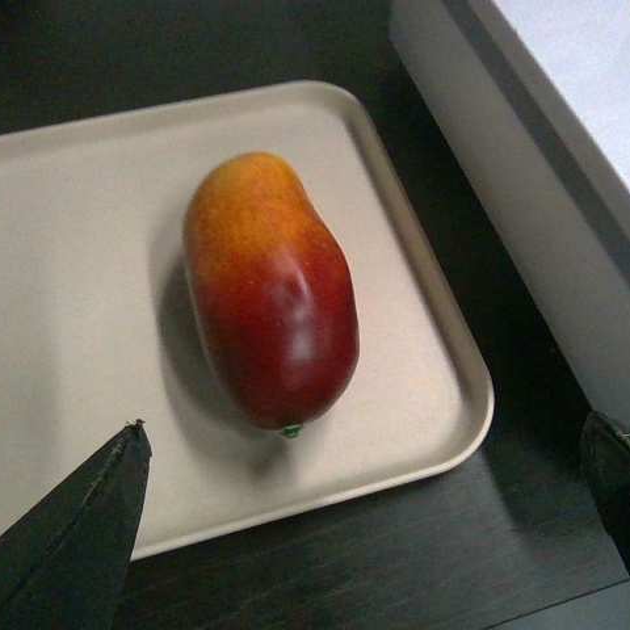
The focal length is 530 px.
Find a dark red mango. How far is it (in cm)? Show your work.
Position in the image: (273, 297)
Opposite edges: (194, 308), (349, 273)
Size in the image = √((349 - 194)² + (308 - 273)²) = 159 px
Actual size ≈ 5.7 cm
Depth = focal length × actual size / size in the image = 530 × 5.7 / 159 = 19.0 cm
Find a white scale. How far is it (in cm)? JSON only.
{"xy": [620, 169], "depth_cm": 15.9}
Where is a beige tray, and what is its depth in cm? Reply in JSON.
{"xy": [15, 302], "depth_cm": 23.8}
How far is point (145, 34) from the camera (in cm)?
32.6
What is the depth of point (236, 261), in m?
0.184
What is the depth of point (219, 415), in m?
0.214
